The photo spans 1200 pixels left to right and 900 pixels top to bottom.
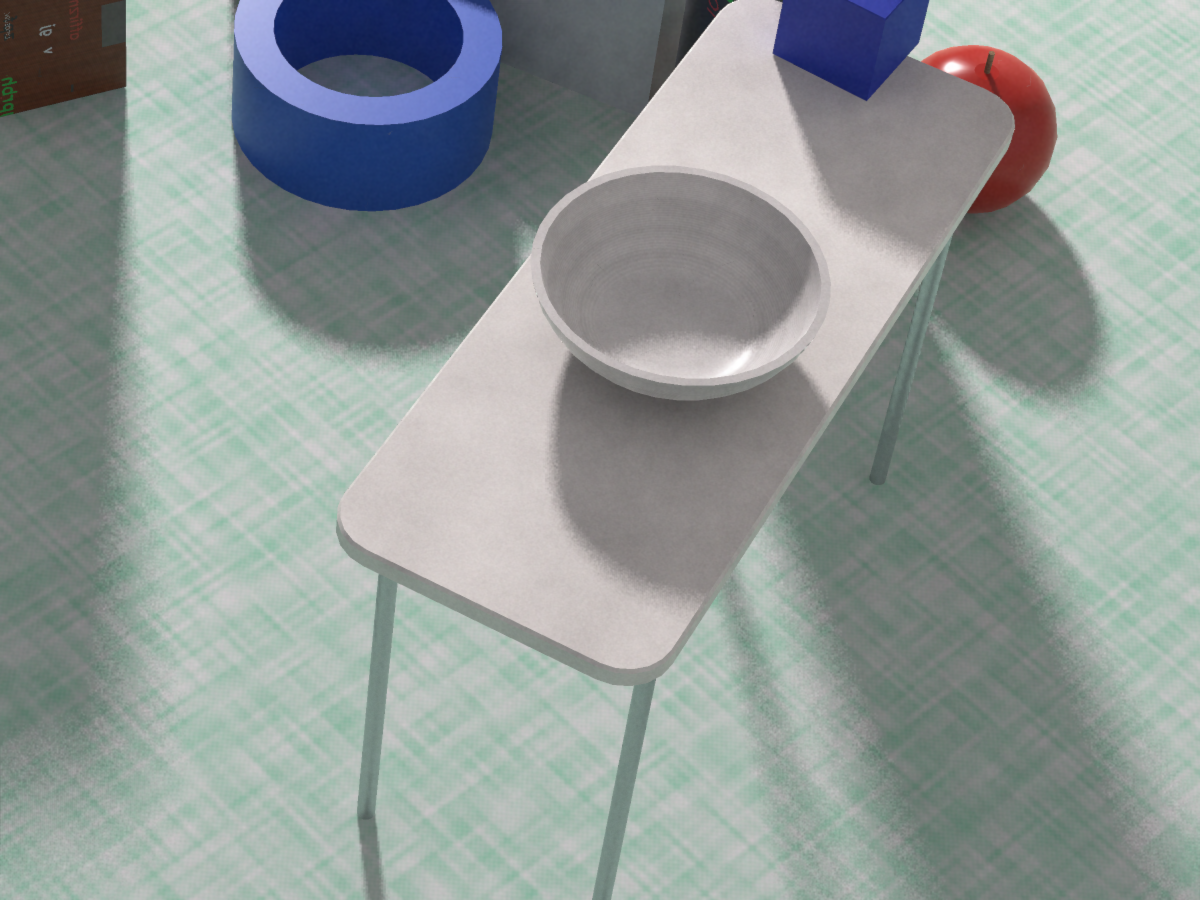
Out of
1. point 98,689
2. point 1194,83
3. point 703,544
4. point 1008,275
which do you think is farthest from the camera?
point 1194,83

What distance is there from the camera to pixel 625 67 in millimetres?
1333

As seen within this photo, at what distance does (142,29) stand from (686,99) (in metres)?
0.34

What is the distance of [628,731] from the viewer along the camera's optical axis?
1.00 meters

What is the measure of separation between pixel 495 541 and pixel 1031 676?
0.29 metres

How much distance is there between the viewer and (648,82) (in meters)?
1.33

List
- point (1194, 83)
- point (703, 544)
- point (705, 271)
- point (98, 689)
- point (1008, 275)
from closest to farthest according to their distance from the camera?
point (703, 544)
point (705, 271)
point (98, 689)
point (1008, 275)
point (1194, 83)

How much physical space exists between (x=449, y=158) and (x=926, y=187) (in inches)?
10.68

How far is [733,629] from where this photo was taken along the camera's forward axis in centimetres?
118.0

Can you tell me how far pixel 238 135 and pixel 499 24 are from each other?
115mm

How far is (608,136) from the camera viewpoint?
134.0 cm

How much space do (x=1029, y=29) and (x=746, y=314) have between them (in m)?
0.43

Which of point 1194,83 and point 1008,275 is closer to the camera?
point 1008,275

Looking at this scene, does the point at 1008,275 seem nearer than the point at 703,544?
No

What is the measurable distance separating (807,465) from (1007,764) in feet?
0.49

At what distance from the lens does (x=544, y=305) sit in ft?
3.25

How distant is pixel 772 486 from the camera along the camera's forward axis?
990 mm

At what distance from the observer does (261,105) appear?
1.28 metres

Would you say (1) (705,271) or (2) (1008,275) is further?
(2) (1008,275)

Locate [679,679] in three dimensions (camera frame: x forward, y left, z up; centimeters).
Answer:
(116.2, -2.9, -8.2)

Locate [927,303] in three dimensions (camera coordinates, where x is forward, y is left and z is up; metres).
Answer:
(1.155, -0.117, 0.052)

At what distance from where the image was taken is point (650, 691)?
98.4 cm

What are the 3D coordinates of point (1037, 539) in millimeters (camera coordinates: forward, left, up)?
(1223, -165, -34)
